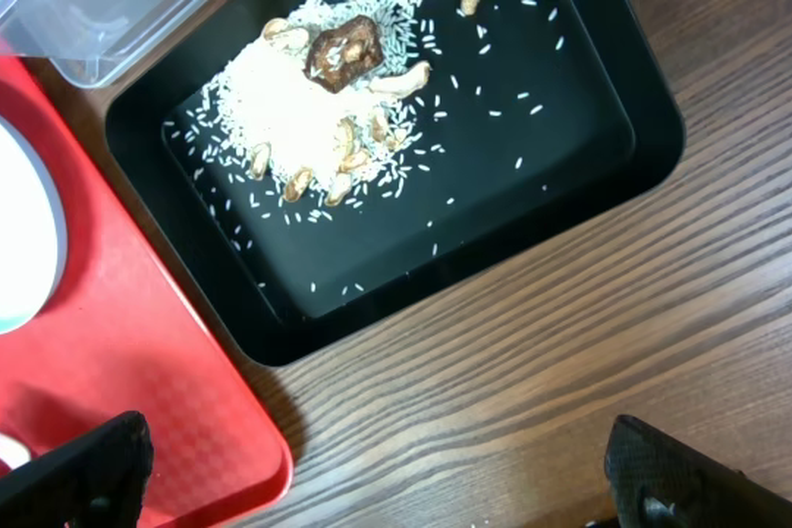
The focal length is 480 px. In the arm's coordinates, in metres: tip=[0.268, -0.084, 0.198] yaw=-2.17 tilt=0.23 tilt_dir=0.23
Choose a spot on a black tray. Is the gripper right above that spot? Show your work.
Black tray: pixel (599, 145)
Spot straight below the gripper: (438, 231)
Error right in the image ≈ 0.085 m
Error up in the image ≈ 0.052 m
Image right, in the arm's axes = (cos(yaw), sin(yaw)) = (cos(-2.17), sin(-2.17)) = (-0.564, -0.826)
Image up, in the arm's axes = (-sin(yaw), cos(yaw)) = (0.826, -0.564)
Move = error right · image right + error up · image up = 0.085 · (-0.564, -0.826) + 0.052 · (0.826, -0.564) = (-0.005, -0.100) m
New position = tip + move = (0.268, -0.084) + (-0.005, -0.100) = (0.263, -0.184) m
Length of the move = √((-0.005)² + (-0.100)²) = 0.100 m
Lined up (within 0.02 m)? 0.100 ≥ 0.02, so no
